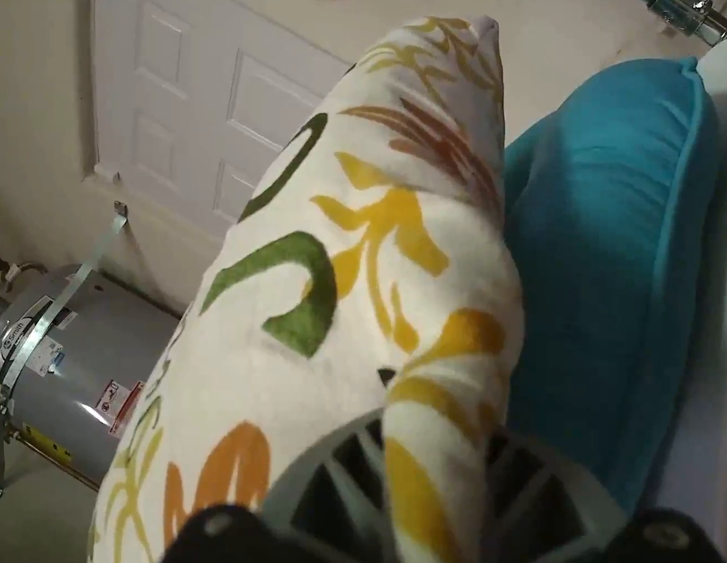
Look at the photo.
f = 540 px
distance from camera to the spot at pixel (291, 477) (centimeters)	9
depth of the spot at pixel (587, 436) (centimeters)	16
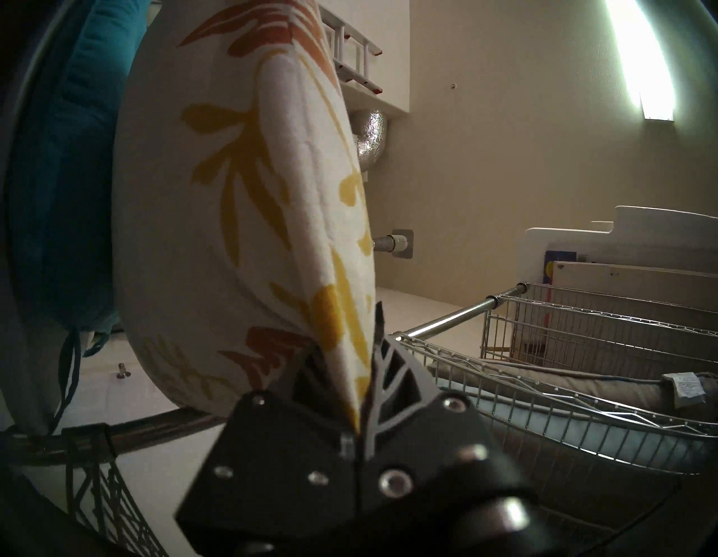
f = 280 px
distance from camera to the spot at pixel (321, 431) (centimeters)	7
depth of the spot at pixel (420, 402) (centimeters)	7
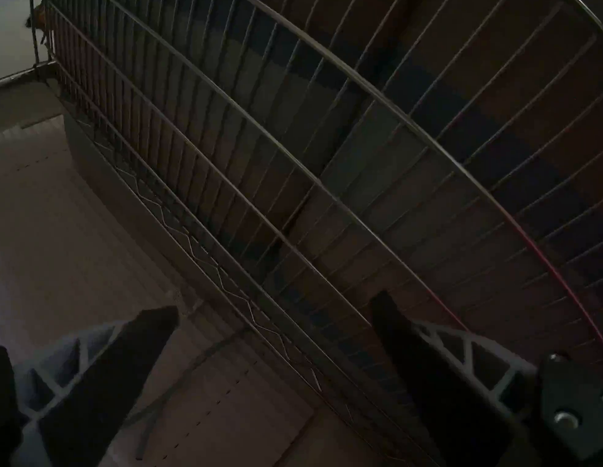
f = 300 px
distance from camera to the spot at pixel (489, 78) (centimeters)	13
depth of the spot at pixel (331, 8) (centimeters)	16
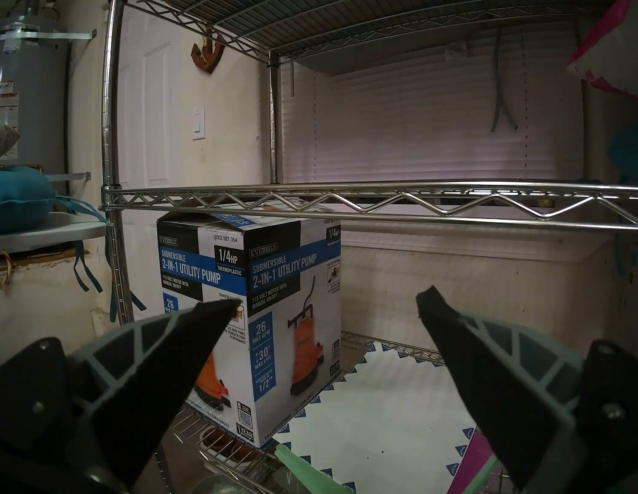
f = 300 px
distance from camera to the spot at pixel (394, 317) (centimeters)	78
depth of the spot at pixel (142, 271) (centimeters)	142
